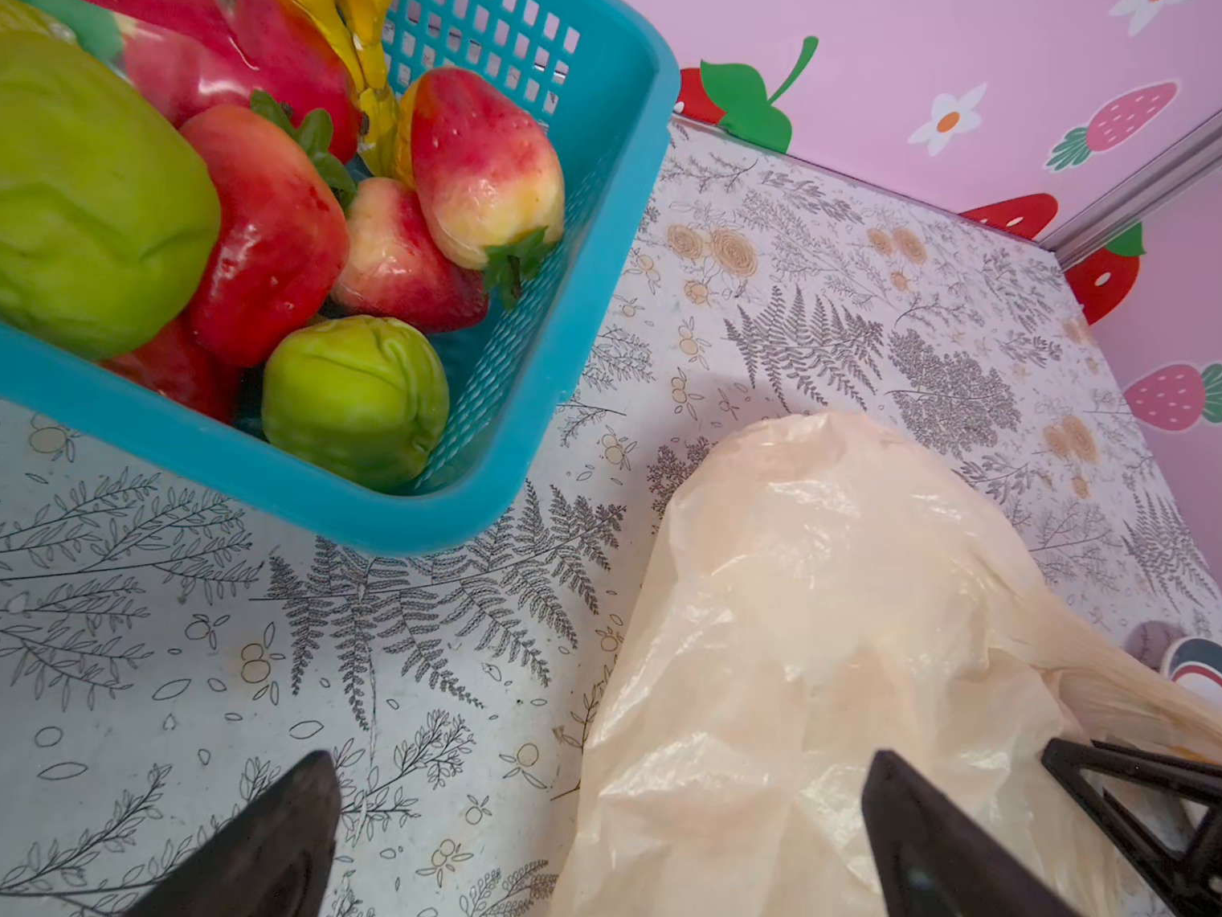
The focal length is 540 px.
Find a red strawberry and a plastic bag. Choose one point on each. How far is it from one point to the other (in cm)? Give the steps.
Red strawberry: pixel (1181, 395), depth ≈ 55.5 cm
Plastic bag: pixel (848, 620), depth ≈ 27.5 cm
Offset across the image ≈ 49.3 cm
Depth offset = 55.5 − 27.5 = 28.0 cm
Distance = √(offset across the image² + depth offset²) = √(49.3² + 28.0²) = 56.7 cm
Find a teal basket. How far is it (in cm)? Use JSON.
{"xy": [527, 23], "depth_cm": 25.1}
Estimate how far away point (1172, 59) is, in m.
0.47
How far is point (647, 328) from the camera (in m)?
0.33
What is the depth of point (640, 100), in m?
0.24
